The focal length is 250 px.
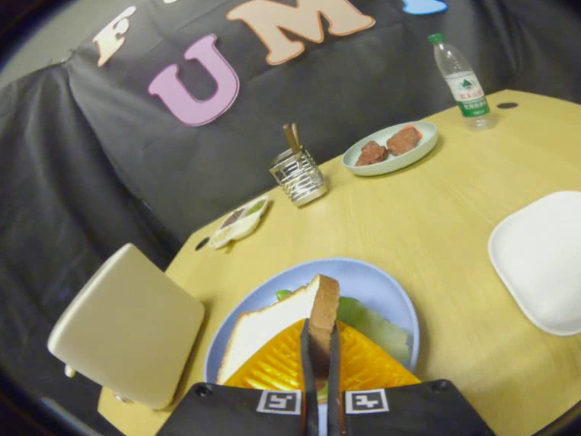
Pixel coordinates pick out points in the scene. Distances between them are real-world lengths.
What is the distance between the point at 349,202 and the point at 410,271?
0.23 metres

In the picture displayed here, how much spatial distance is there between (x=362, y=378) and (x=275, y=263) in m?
0.30

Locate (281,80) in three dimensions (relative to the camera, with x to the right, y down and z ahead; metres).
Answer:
(-0.044, -0.494, 0.675)

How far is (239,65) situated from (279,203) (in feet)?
1.78

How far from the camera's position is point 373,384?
0.07 metres

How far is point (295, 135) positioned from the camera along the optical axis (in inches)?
17.30

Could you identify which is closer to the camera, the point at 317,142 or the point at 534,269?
the point at 534,269

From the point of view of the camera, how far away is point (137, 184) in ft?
2.93

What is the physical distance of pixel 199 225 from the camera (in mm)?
976

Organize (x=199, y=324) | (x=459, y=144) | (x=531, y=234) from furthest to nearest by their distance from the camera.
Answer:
(x=459, y=144) > (x=199, y=324) > (x=531, y=234)

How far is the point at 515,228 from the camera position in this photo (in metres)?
0.17

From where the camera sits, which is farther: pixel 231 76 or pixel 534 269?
pixel 231 76

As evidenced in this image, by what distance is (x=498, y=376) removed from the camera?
0.08 metres

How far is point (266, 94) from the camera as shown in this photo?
0.71 m

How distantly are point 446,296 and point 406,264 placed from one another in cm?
6.6

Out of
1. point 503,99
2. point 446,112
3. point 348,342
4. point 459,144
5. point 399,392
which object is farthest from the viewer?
point 446,112

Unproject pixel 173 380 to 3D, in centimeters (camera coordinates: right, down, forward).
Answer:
(-16.1, 23.3, 22.8)

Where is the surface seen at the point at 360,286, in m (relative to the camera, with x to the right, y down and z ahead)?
(0.066, 0.076, 0.225)

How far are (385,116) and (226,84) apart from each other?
53.3cm

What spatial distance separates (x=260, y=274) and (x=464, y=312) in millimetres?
293

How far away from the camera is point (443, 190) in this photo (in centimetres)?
29.8

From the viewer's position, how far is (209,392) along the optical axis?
0.06 m
